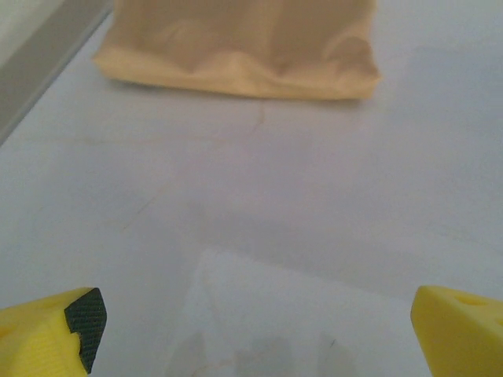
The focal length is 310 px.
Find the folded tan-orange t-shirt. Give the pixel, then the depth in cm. (x=244, y=47), 22.1 centimetres
